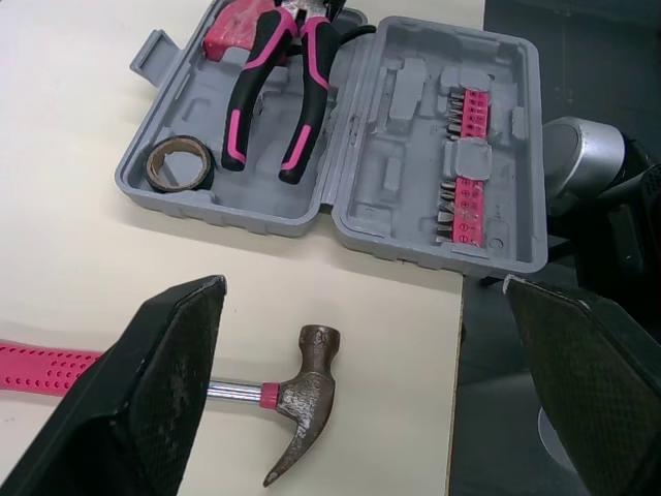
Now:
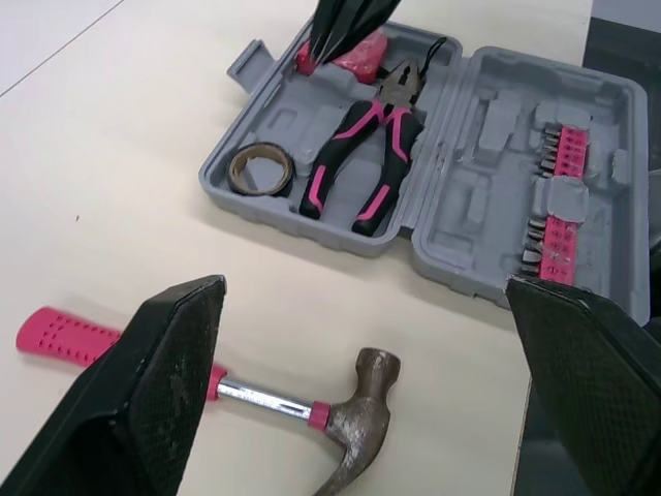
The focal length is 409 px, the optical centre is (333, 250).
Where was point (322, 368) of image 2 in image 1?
[262, 348]
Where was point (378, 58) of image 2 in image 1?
hidden
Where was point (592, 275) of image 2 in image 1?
[501, 227]
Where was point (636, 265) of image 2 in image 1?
[536, 212]
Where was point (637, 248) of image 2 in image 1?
[535, 197]
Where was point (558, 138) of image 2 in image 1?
[462, 102]
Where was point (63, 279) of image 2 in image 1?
out of view
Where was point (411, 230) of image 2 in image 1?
[331, 207]
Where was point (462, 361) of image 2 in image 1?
[391, 321]
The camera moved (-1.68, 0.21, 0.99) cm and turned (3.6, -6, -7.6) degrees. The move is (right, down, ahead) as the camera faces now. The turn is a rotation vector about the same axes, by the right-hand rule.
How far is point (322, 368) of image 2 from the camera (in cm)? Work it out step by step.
Match in image 1: (262, 348)
Lens distortion: small
Without the rotation = (262, 348) rotated by (-3.6, 6, 7.6) degrees = (291, 366)
Disparity in x = 291 - 322 = -31 px
Pixels from centre = 291 - 333 = -42 px
Depth = (focal length * move right - pixels from centre * move ahead) / disparity = (409 * (-1.68) - (-42) * 0.99) / (-31) = (-687.12 - (-41.58)) / (-31) = -645.54 / (-31) = 20.8 cm
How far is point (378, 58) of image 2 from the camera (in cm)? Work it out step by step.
Match in image 1: hidden, so can't triangulate
Depth ~ 29.6 cm
